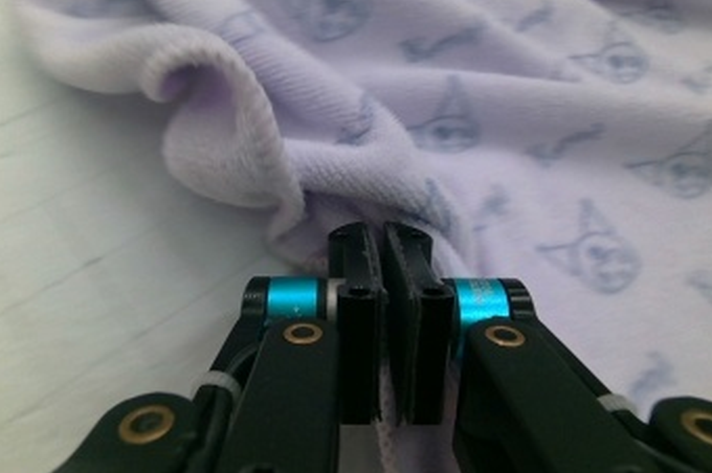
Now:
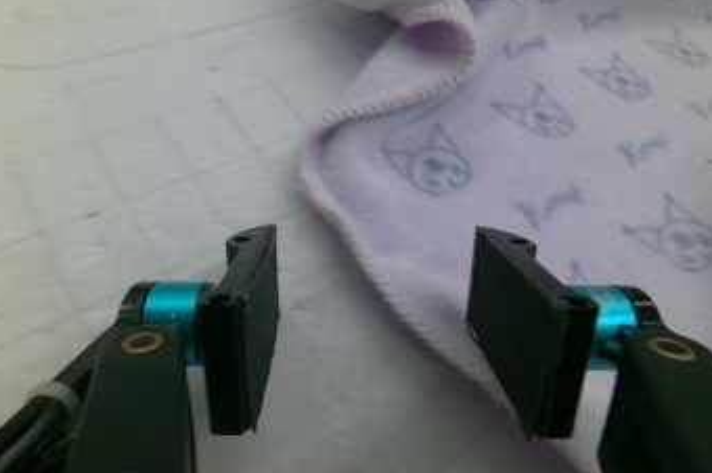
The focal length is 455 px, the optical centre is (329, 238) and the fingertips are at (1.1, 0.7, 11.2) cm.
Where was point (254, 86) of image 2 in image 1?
[29, 207]
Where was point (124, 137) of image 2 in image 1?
out of view
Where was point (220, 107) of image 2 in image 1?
out of view
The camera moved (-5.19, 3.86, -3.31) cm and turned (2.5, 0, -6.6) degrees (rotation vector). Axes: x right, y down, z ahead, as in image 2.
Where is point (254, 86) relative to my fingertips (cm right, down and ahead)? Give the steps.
Match in image 1: (29, 207)
Lens distortion: small
Corrected for the turn = (29, 207) rotated by (-2.5, 0, 6.6) degrees = (34, 193)
Disparity in x = 34 - 254 = -220 px
Pixels from centre = 34 - 329 = -295 px
Depth = (focal length · move right - pixels from centre · move ahead) / disparity = (455 · (-5.19) - (-295) · (-3.31)) / (-220) = (-2361.45 - 976.45) / (-220) = -3337.9 / (-220) = 15.2 cm
Right of the camera = (x - centre x) · depth / focal length = (254 - 329) · 15.2 / 455 = -2.5 cm
Down from the camera = (y - centre y) · depth / focal length = (86 - 238) · 15.2 / 455 = -5.1 cm
Offset = (right, down, depth) - fingertips = (-2.5, -5.1, 15.2) - (1.1, 0.7, 11.2) = (-3.6, -5.8, 4.0) cm
Would closing now pinch that exact spot? no
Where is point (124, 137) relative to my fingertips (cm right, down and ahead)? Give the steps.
Match in image 1: out of view, so can't triangulate
Depth ≈ 12.9 cm
Right of the camera = (x - centre x) · depth / focal length = (124 - 329) · 12.9 / 455 = -5.8 cm
Down from the camera = (y - centre y) · depth / focal length = (137 - 238) · 12.9 / 455 = -2.9 cm
Offset = (right, down, depth) - fingertips = (-5.8, -2.9, 12.9) - (1.1, 0.7, 11.2) = (-6.9, -3.6, 1.7) cm
Would closing now pinch that exact spot? no
